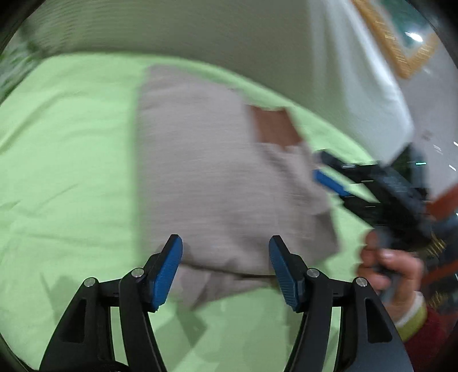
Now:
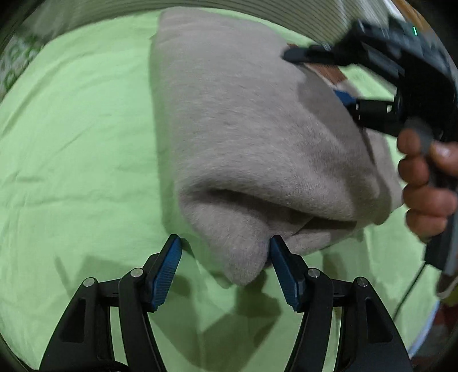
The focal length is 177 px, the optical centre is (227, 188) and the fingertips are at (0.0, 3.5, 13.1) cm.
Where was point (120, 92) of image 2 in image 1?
[106, 149]
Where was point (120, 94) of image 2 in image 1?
[106, 150]
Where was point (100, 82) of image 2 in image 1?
[89, 132]
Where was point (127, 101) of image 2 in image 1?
[112, 159]
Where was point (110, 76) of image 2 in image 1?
[99, 129]
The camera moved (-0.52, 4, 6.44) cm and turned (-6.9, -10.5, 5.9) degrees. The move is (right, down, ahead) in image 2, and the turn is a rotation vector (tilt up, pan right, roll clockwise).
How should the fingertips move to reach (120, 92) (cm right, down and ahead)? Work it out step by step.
Same point in image 1: (106, 149)
Lens distortion: too large to triangulate
Depth by eye ~ 13.8 cm
Right of the camera ~ -11.0 cm
Down from the camera ~ -10.0 cm
Offset = (right, down, depth) - fingertips = (-11.0, -10.0, 13.8) - (0.0, 3.5, 13.1) = (-11.0, -13.5, 0.7) cm
Between the fingers? no
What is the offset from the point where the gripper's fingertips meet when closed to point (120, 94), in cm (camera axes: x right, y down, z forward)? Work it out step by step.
Same point in image 1: (106, 150)
Lens distortion: too large to triangulate
Depth by eye ~ 13.8 cm
Right of the camera ~ -11.0 cm
Down from the camera ~ -9.8 cm
Offset = (right, down, depth) - fingertips = (-11.0, -9.8, 13.8) - (0.0, 3.5, 13.1) = (-11.0, -13.3, 0.7) cm
Between the fingers? no
